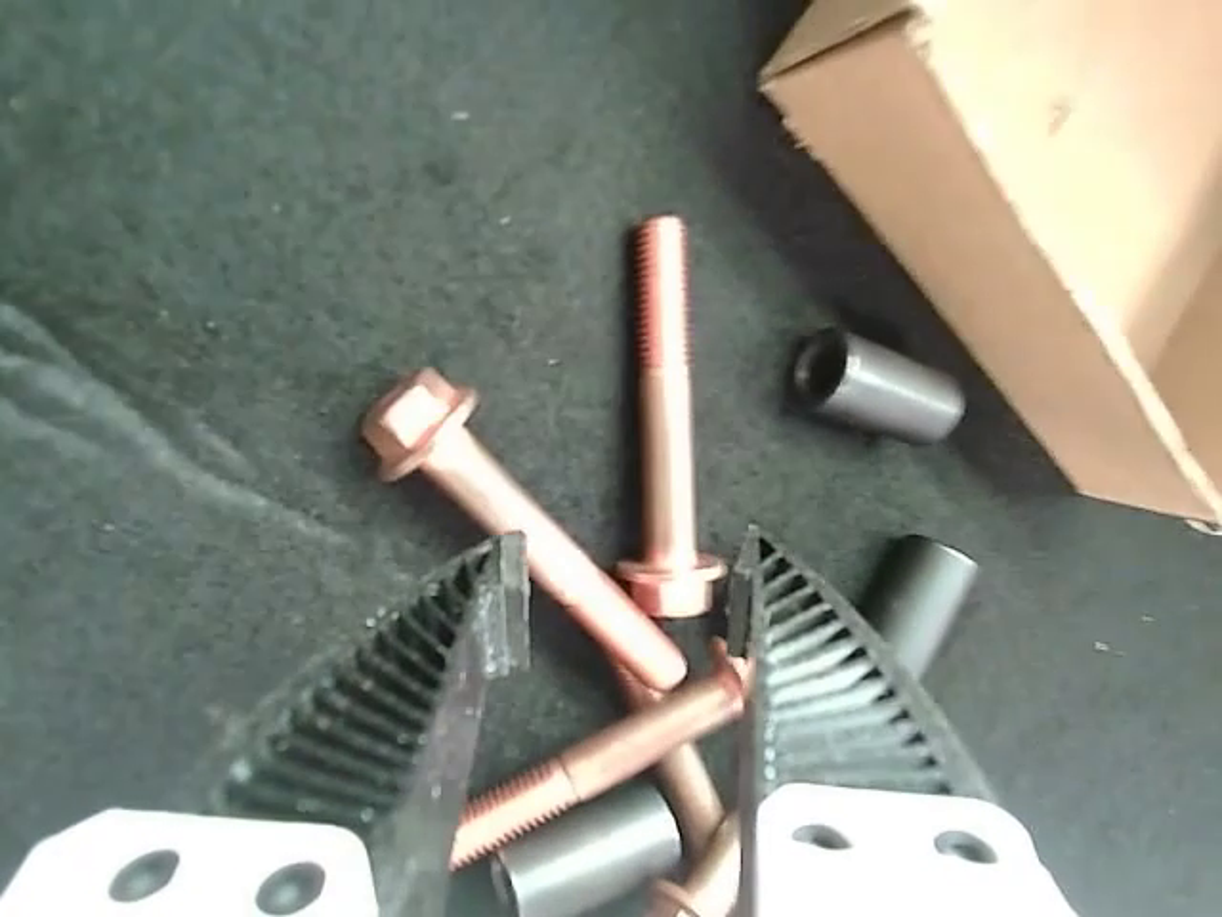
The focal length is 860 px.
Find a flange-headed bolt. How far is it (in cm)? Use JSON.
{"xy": [661, 404], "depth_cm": 17.6}
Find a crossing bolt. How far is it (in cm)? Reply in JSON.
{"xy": [518, 505], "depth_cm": 16.0}
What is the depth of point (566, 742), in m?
0.172
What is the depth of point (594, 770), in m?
0.168
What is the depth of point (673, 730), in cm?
17.4
